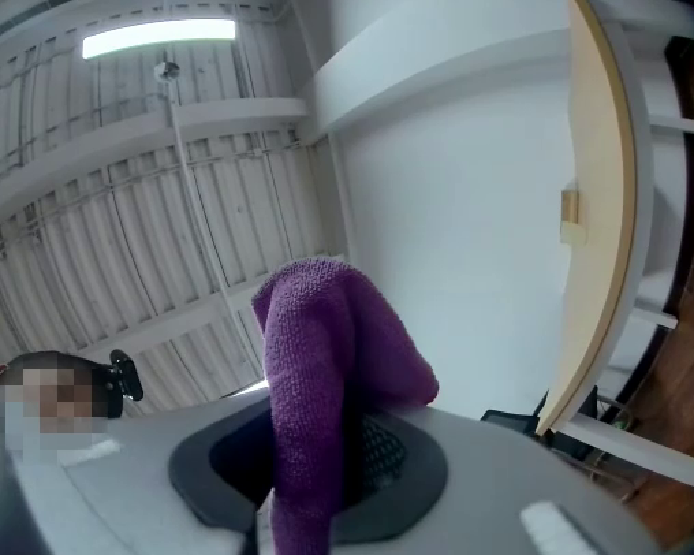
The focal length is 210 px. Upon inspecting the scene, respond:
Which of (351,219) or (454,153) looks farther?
(351,219)

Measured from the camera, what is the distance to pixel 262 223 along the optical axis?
1774 millimetres

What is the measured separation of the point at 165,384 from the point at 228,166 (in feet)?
7.004

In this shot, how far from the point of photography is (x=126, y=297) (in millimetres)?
1090

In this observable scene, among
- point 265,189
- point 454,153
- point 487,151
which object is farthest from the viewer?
point 265,189

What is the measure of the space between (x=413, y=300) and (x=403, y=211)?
0.762 metres

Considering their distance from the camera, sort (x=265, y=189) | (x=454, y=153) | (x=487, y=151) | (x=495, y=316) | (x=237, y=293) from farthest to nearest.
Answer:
(x=265, y=189)
(x=237, y=293)
(x=495, y=316)
(x=454, y=153)
(x=487, y=151)

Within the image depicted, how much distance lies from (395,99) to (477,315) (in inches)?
62.31

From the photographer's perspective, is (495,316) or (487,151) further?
(495,316)

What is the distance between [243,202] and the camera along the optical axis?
1626 millimetres

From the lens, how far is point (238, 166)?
1.526 m

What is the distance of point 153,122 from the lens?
2.670 feet

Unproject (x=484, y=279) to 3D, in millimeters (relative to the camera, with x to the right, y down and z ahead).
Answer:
(917, 9, 1287)

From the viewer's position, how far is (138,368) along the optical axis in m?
1.189

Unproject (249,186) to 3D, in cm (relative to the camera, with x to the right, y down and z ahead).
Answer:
(-84.7, -82.4, 162.8)

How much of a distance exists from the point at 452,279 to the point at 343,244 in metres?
1.063

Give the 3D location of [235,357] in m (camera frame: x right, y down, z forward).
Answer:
(-1.105, 0.814, 1.804)

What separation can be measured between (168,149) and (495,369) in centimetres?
309.0

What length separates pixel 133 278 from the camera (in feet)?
3.659

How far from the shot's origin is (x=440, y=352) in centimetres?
176.8

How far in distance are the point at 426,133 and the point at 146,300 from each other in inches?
95.19

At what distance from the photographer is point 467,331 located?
4.913 feet

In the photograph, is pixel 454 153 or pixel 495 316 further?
pixel 495 316
